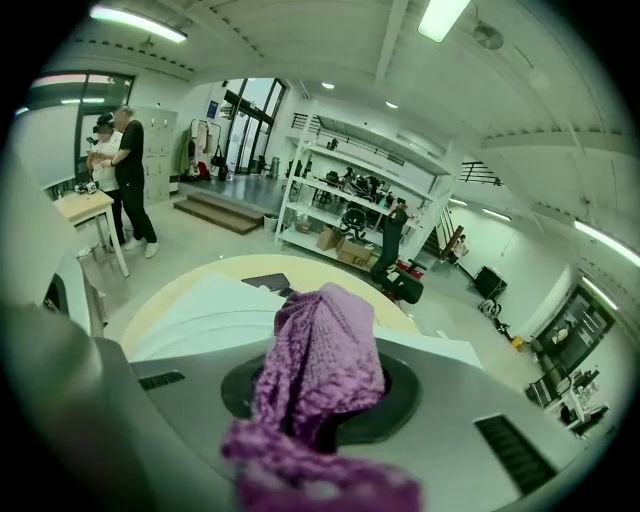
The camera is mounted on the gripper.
Prompt: depth from camera for pixel <256, 274>
1) 0.95 meters
2) 0.57 meters
Response: 2

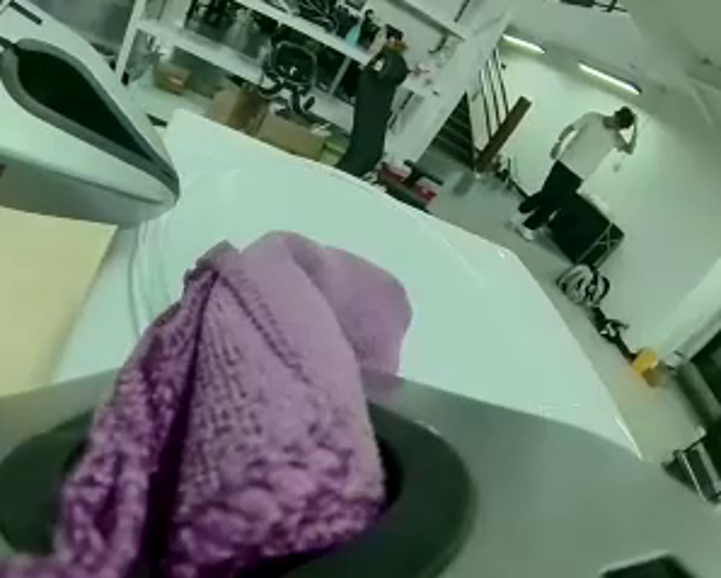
Prompt: depth from camera for pixel <131, 64>
1) 1.70 meters
2) 1.02 meters
Response: 1

